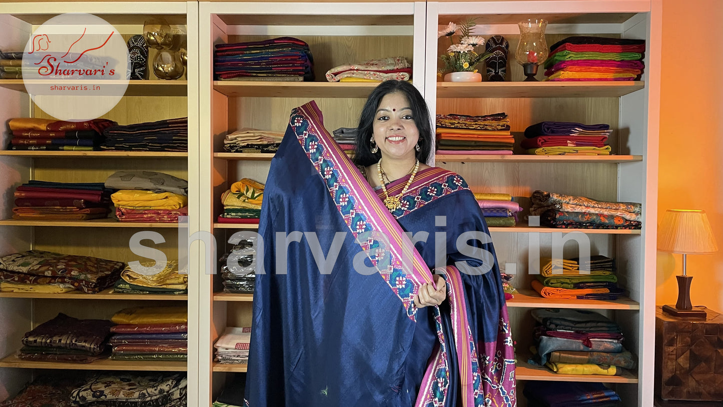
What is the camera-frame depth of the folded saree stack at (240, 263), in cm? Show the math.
Edges: (239, 232), (236, 293)
Real span across the line of sight ≈ 30.3 cm
Span in the image = √((239 - 236)² + (293 - 232)²) = 61 px
Focal length ≈ 530 px
Depth = focal length × real span / span in the image = 530 × 30.3 / 61 = 263.3 cm
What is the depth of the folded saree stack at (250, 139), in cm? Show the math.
Edges: (223, 140), (281, 141)
Real span across the line of sight ≈ 28.2 cm
Span in the image = √((281 - 223)² + (141 - 140)²) = 58 px
Depth = focal length × real span / span in the image = 530 × 28.2 / 58 = 257.7 cm
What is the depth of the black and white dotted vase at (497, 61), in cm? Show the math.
Edges: (497, 35), (497, 81)
Real span across the line of sight ≈ 23.3 cm
Span in the image = 81 - 35 = 46 px
Depth = focal length × real span / span in the image = 530 × 23.3 / 46 = 268.5 cm
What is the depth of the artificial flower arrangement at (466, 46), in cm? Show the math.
Edges: (442, 54), (492, 54)
Real span across the line of sight ≈ 23.8 cm
Span in the image = 492 - 442 = 50 px
Depth = focal length × real span / span in the image = 530 × 23.8 / 50 = 252.3 cm
